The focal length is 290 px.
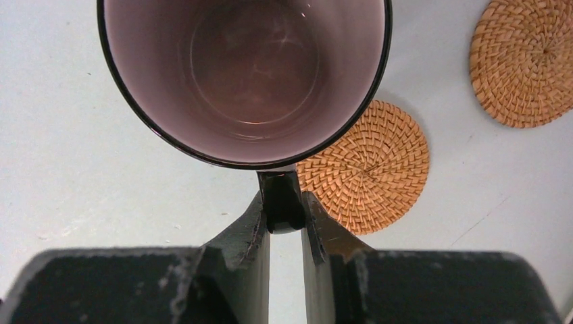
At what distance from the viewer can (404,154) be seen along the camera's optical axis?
207mm

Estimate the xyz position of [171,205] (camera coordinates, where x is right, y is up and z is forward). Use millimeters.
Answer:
(-79, -29, 197)

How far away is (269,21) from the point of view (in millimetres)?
162

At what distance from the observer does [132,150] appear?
7.29 inches

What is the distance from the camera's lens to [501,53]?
0.649 ft

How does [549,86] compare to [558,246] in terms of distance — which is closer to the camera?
[549,86]

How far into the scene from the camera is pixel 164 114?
0.333 ft

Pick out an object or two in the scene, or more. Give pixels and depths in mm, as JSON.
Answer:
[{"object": "mauve cup", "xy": [243, 73], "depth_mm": 161}]

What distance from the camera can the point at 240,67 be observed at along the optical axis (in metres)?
0.16

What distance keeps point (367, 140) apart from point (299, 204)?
3.91 inches

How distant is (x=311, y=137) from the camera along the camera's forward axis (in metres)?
0.10

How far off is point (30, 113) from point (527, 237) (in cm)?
37.7

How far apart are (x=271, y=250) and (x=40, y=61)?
18.6cm

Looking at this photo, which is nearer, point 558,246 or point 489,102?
point 489,102

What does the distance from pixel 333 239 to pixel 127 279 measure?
6.1 cm

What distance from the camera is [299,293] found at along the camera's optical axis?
226 millimetres

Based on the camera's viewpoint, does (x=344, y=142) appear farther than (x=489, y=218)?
No

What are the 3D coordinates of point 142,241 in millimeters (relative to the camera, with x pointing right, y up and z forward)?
(-101, -54, 200)
